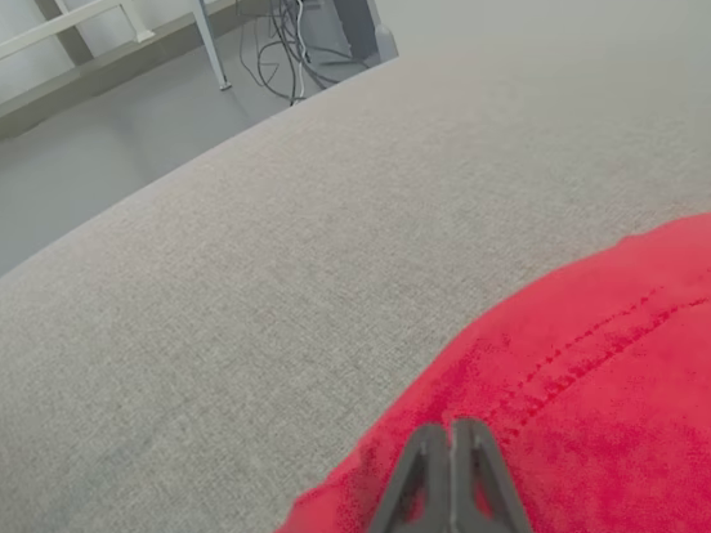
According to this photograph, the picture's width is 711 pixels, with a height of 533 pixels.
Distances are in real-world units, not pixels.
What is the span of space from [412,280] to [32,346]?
0.21 meters

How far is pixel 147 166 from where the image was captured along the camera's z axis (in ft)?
6.31

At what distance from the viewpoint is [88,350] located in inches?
12.15

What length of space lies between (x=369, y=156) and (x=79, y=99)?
8.256 ft

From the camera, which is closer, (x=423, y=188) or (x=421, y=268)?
(x=421, y=268)

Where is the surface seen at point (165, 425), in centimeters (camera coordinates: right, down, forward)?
(-7.0, 5.9, 23.9)

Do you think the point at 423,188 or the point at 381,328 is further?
the point at 423,188

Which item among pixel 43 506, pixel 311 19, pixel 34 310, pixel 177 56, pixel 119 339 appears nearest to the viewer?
pixel 43 506

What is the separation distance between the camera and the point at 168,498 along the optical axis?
20.8 cm

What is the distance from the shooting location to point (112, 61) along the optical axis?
8.620 feet

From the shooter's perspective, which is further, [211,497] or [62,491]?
[62,491]

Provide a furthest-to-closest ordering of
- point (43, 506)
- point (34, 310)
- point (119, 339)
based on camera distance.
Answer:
point (34, 310) → point (119, 339) → point (43, 506)

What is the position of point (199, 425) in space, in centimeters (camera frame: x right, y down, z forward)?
(-5.6, 5.7, 23.0)

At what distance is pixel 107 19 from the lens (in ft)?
8.61

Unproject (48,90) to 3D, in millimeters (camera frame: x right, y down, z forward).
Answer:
(-1083, -605, 2549)

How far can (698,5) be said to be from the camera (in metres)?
0.66

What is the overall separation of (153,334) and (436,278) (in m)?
0.13

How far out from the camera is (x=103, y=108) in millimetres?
2531

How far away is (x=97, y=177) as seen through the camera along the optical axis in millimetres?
2013

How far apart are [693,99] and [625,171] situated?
76mm

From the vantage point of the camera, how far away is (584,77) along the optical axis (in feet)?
1.22

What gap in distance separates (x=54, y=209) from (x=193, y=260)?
5.838ft

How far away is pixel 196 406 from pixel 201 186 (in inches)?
8.31
